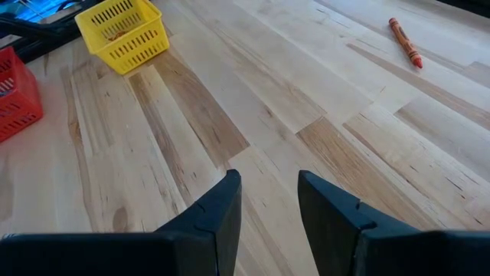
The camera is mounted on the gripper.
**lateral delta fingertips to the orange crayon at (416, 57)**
0.175 meters to the right.

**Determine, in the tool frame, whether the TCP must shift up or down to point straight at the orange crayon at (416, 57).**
Up.

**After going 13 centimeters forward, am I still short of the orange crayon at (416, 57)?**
Yes.

